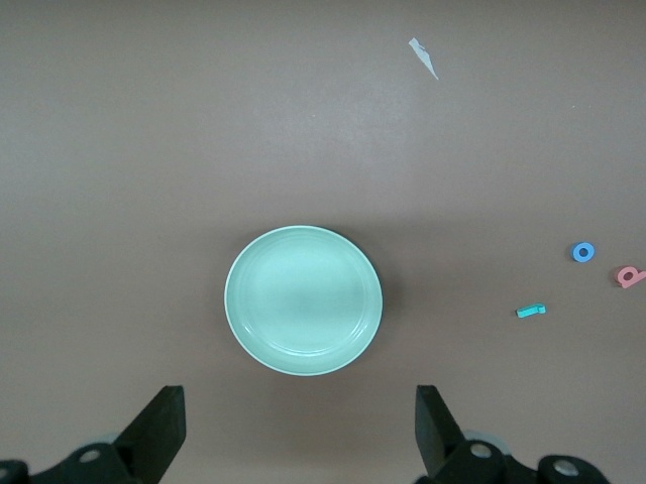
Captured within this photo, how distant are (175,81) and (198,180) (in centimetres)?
12.2

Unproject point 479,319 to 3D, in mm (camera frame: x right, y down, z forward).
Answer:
(200, 95, 507)

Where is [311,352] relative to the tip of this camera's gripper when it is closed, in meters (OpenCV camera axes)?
(-0.009, 0.079, 0.358)

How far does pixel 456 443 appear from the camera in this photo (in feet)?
0.37

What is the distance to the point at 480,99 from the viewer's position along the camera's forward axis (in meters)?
0.46

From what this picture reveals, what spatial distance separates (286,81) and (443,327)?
36.7 cm

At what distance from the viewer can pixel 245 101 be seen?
0.47 m

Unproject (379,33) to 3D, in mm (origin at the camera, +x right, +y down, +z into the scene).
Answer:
(61, -245, 448)

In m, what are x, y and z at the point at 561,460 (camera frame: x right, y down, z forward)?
(0.060, 0.055, 0.099)

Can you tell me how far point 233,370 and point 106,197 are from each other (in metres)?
0.29

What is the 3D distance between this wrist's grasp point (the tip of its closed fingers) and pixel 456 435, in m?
0.07

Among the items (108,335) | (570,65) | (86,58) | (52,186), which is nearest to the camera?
(570,65)

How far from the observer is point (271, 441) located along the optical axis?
56.1 cm

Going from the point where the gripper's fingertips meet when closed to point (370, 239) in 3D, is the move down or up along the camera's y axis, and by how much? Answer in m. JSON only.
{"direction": "up", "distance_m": 0.071}

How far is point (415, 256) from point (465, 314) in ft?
0.34

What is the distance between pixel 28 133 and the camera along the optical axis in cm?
49.2

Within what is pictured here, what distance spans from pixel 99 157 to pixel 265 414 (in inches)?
16.18

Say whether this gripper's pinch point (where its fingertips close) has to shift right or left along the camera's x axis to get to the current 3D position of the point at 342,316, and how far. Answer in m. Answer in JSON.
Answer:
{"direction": "right", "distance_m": 0.032}

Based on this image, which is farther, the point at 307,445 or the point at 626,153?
the point at 307,445

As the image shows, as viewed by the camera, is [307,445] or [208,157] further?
[307,445]

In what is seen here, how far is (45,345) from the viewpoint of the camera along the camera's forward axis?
1.808 ft

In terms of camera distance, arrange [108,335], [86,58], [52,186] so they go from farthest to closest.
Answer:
[108,335] > [52,186] > [86,58]

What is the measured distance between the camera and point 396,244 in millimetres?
495

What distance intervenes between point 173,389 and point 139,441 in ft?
0.10

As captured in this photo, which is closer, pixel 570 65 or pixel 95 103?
pixel 570 65

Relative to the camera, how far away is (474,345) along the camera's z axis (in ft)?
1.69

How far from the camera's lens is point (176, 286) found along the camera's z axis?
523mm
